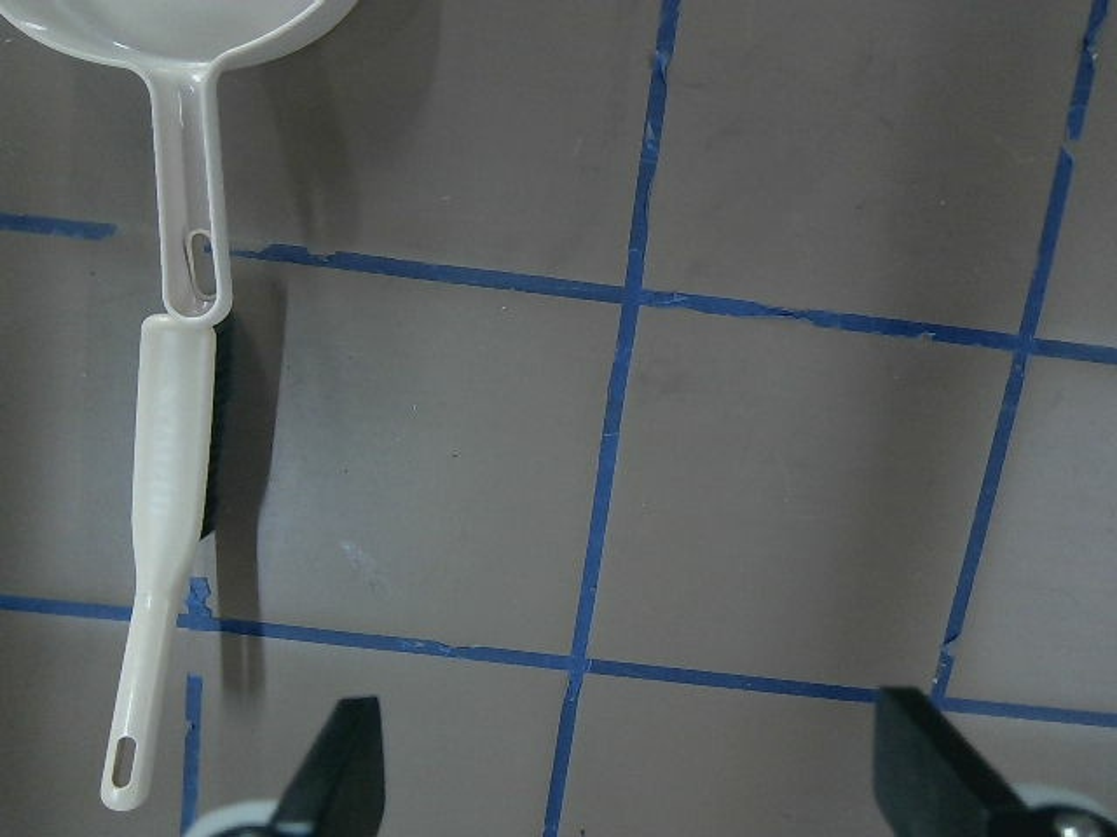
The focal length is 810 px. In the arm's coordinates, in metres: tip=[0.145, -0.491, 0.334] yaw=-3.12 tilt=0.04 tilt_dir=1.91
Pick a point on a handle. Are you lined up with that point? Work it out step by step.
Handle: pixel (184, 96)
Spot straight below the gripper: (579, 440)
Gap right in the picture ≈ -0.184 m
Gap up in the picture ≈ 0.183 m
Picture right, in the arm's axes = (cos(yaw), sin(yaw)) = (cos(-3.12), sin(-3.12)) = (-1.000, -0.022)
Picture up, in the arm's axes = (-sin(yaw), cos(yaw)) = (0.022, -1.000)
Move = gap right × picture right + gap up × picture up = -0.184 × (-1.000, -0.022) + 0.183 × (0.022, -1.000) = (0.188, -0.179) m
Goal = tip + move = (0.145, -0.491) + (0.188, -0.179) = (0.333, -0.670) m
Length of the move = √(0.188² + (-0.179)²) = 0.260 m
Lined up (within 0.02 m)? 0.260 ≥ 0.02, so no
